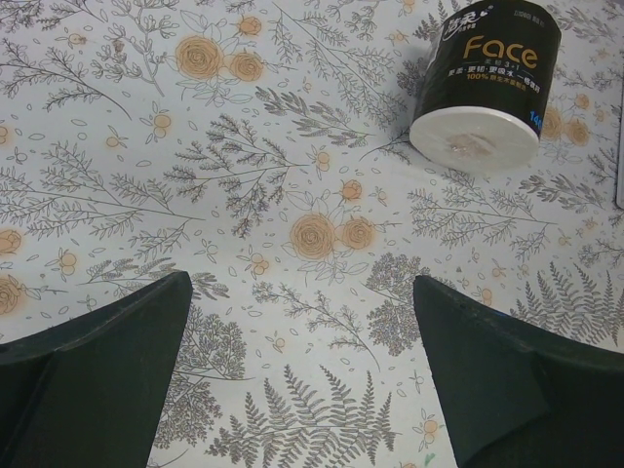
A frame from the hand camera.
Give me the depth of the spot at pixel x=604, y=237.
40.4 cm

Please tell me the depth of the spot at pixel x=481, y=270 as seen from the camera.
36.5 cm

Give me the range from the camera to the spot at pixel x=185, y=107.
31.8 cm

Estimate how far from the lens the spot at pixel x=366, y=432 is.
32.3 cm

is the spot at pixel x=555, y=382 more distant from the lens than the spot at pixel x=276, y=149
No

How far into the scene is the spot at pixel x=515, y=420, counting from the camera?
7.9 cm

